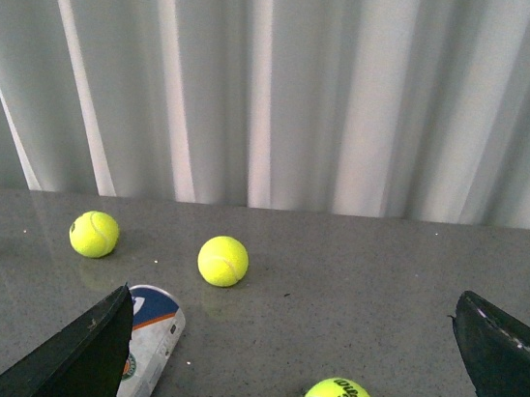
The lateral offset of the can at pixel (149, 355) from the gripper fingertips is 11.0 centimeters left.
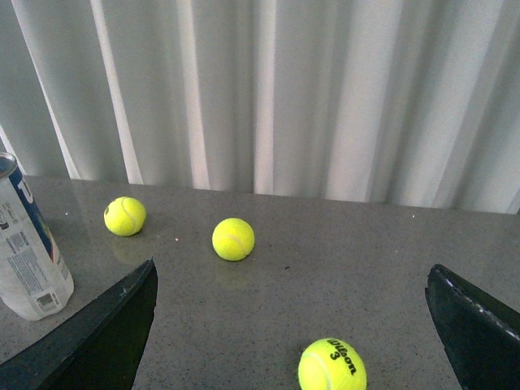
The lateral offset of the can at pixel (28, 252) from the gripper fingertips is 27.3 centimeters left.
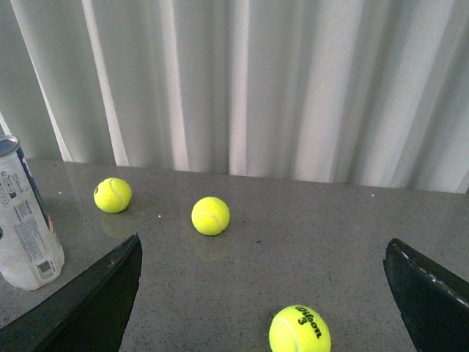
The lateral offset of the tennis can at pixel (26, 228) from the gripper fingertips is 27.3 centimeters left.
